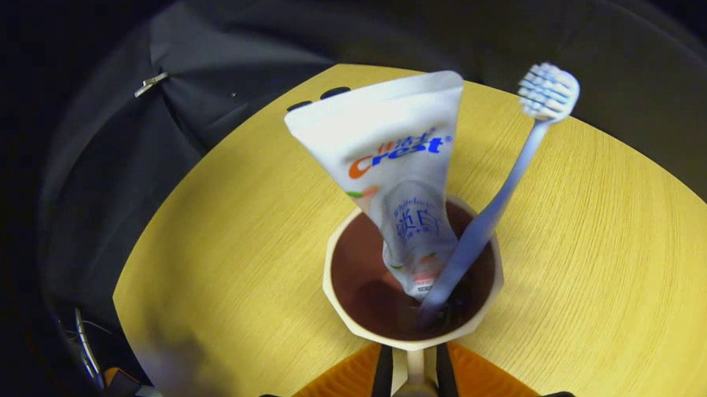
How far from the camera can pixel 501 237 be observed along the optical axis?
7.61 inches

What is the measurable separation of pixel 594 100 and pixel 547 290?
0.279 m

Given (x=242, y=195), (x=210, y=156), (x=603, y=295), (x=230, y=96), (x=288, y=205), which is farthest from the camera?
(x=230, y=96)

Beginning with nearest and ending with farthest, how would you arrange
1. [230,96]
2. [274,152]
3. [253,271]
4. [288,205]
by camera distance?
[253,271], [288,205], [274,152], [230,96]

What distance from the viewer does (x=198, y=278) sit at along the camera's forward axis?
0.271 meters

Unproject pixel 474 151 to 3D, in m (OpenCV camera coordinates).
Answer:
(0.135, -0.065, 0.263)

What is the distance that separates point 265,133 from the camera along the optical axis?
0.413 metres

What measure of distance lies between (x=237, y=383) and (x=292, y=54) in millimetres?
649

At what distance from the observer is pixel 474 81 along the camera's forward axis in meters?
0.336

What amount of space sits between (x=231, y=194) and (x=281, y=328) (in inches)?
8.79

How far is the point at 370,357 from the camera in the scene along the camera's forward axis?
105 mm

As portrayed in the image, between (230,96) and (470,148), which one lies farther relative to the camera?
(230,96)

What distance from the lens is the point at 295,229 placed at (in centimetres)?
26.3

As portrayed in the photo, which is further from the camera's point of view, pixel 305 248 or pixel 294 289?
pixel 305 248

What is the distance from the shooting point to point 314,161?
324 millimetres

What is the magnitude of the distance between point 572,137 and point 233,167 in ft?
1.636

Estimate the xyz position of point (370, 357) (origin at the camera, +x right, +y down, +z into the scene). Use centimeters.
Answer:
(0.4, 9.0, 10.5)

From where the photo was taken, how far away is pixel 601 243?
15.1cm

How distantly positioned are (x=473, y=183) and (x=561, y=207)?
0.098m

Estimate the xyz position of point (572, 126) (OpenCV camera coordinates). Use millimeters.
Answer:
(295, -134, 245)

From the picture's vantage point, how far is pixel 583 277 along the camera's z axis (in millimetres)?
142

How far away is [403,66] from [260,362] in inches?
21.00

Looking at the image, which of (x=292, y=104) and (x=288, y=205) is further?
(x=292, y=104)
